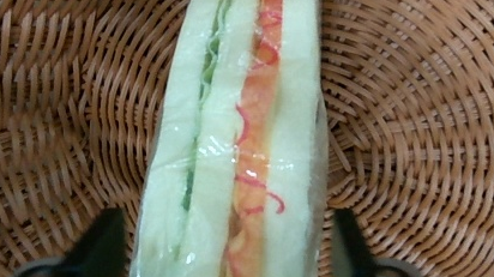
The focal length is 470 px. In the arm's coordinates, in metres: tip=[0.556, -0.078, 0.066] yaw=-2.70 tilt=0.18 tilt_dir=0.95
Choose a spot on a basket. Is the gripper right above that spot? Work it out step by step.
Basket: at (456, 22)
Spot straight below the gripper: (231, 224)
Offset right in the picture ~ 0.081 m
Offset up in the picture ~ 0.067 m
Picture right, in the arm's axes = (cos(yaw), sin(yaw)) = (cos(-2.70), sin(-2.70)) = (-0.904, -0.427)
Picture up, in the arm's axes = (-sin(yaw), cos(yaw)) = (0.427, -0.904)
Move = offset right * picture right + offset up * picture up = 0.081 * (-0.904, -0.427) + 0.067 * (0.427, -0.904) = (-0.045, -0.095) m
Goal = tip + move = (0.556, -0.078) + (-0.045, -0.095) = (0.511, -0.173) m
Length of the move = sqrt((-0.045)**2 + (-0.095)**2) = 0.105 m
Lined up (within 0.02 m)? 0.105 >= 0.02, so no
